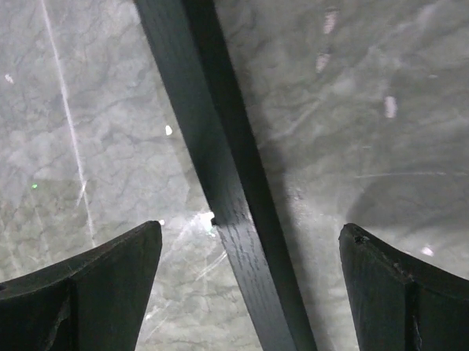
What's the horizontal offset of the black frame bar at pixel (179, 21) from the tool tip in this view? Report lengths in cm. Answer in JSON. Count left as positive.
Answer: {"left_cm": 2.3}
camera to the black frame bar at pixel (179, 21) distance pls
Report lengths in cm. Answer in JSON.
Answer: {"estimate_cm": 11.7}
